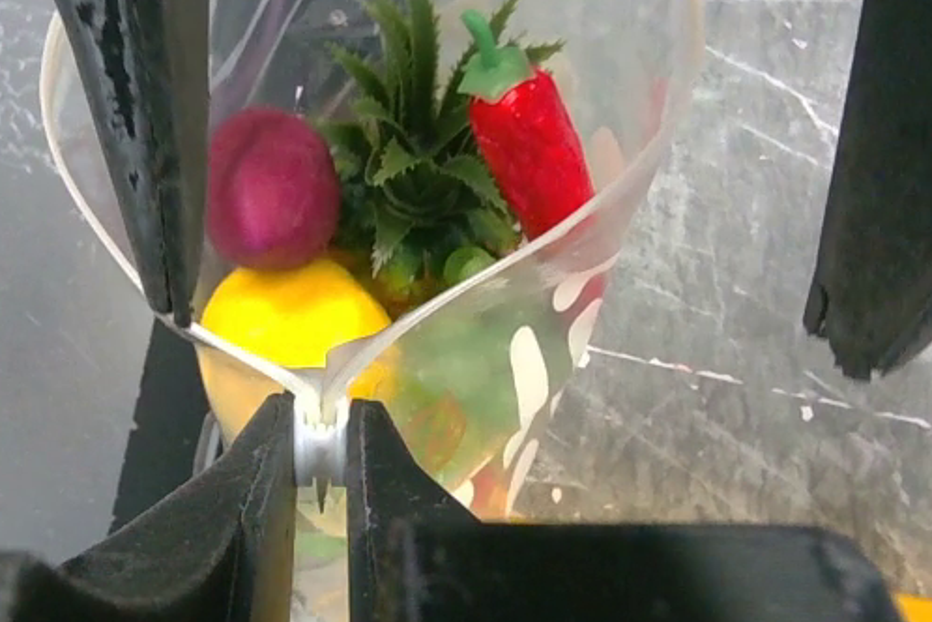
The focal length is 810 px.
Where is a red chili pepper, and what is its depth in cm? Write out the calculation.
Position in the image: (530, 147)
Opposite edges: (475, 136), (560, 97)
Apparent span = sqrt((560 - 475)^2 + (136 - 97)^2) = 94 px
True span: about 2.3 cm
Distance from the camera = focal length * true span / apparent span = 810 * 2.3 / 94 = 19.8 cm
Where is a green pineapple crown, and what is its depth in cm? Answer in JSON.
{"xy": [425, 212], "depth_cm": 23.8}
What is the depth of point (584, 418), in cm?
45.7
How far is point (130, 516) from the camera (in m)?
0.486
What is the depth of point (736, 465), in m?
0.445
